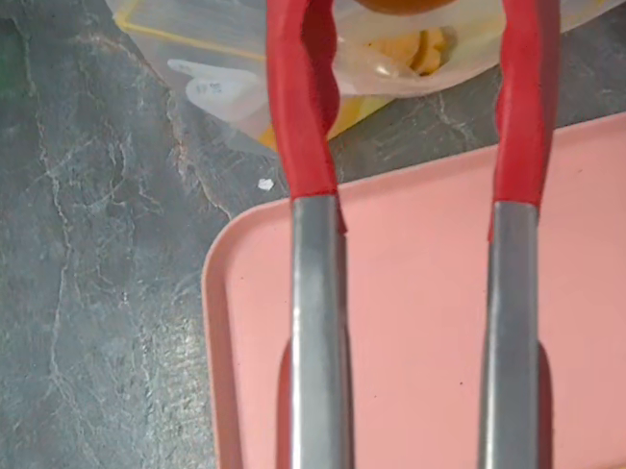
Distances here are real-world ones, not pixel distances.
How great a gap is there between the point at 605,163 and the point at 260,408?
0.198 meters

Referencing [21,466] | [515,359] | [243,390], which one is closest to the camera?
[515,359]

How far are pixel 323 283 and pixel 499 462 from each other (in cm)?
2.9

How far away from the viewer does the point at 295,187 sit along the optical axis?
88 millimetres

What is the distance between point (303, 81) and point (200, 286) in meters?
0.256

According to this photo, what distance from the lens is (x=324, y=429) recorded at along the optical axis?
0.250 ft

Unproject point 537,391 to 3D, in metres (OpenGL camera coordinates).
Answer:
(0.027, -0.018, -0.075)

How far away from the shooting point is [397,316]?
30.5 centimetres

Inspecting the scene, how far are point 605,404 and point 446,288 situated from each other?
8.5 cm

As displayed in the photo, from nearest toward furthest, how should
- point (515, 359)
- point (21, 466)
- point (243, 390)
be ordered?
1. point (515, 359)
2. point (243, 390)
3. point (21, 466)

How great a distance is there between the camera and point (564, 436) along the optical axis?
268 millimetres

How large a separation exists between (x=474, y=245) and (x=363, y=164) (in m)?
0.071

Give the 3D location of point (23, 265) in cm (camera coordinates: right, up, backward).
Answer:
(-14.9, -1.5, -37.2)

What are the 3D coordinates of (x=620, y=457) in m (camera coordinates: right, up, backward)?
(0.131, -0.088, -0.259)

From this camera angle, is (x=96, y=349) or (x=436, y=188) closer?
(x=436, y=188)

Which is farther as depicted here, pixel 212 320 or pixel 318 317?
pixel 212 320

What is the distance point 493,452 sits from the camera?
0.242ft

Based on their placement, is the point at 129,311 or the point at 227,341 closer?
the point at 227,341

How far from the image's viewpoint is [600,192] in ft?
0.965

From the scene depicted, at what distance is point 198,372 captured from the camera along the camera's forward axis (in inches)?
12.88

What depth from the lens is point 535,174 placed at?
8.5cm

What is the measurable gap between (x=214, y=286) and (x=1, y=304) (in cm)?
12.0

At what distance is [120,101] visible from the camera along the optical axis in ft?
1.275
